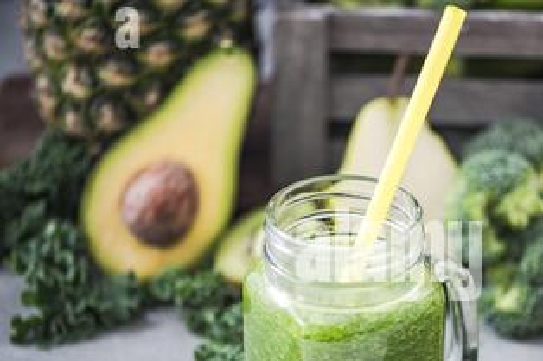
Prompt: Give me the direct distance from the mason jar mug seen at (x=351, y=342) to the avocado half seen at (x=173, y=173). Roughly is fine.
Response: roughly 21 cm

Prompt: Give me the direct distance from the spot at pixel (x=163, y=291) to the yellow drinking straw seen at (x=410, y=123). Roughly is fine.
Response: roughly 22 cm

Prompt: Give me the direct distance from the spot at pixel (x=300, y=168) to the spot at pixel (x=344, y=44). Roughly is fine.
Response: roughly 7 cm

